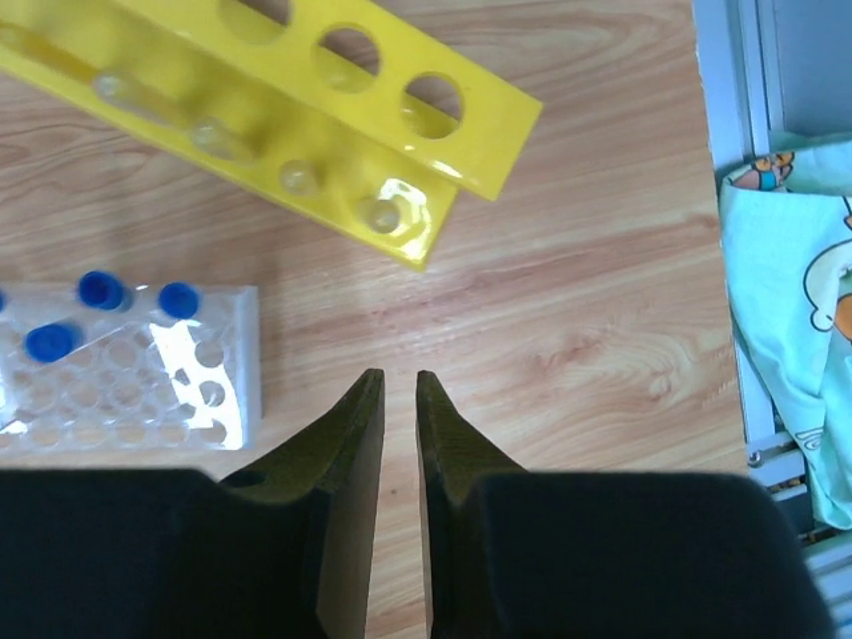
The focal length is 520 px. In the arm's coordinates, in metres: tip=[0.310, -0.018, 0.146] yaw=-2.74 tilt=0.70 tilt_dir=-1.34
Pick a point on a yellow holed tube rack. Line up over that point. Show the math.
Yellow holed tube rack: pixel (232, 89)
Spot straight below the gripper: (372, 309)
Error right in the picture ≈ -0.065 m
Error up in the picture ≈ 0.106 m
Picture right, in the arm's axes = (cos(yaw), sin(yaw)) = (cos(-2.74), sin(-2.74)) = (-0.920, -0.391)
Picture up, in the arm's axes = (-sin(yaw), cos(yaw)) = (0.391, -0.920)
Move = error right · picture right + error up · picture up = -0.065 · (-0.920, -0.391) + 0.106 · (0.391, -0.920) = (0.101, -0.072) m
Goal = tip + move = (0.310, -0.018) + (0.101, -0.072) = (0.411, -0.090) m
Length of the move = √(0.101² + (-0.072)²) = 0.124 m
Lined up to begin with (within 0.02 m)? 0.124 ≥ 0.02, so no
